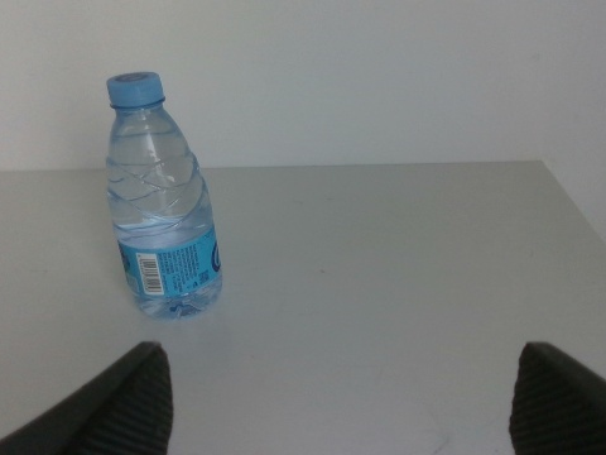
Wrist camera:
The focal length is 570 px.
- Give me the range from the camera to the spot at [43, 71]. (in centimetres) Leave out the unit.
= 59.1
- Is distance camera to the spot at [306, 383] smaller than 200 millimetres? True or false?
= False
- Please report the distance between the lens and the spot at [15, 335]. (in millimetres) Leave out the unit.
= 400
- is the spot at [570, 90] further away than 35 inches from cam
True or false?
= False
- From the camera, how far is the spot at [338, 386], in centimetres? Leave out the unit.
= 34.0
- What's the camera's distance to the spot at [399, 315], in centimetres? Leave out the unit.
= 40.0
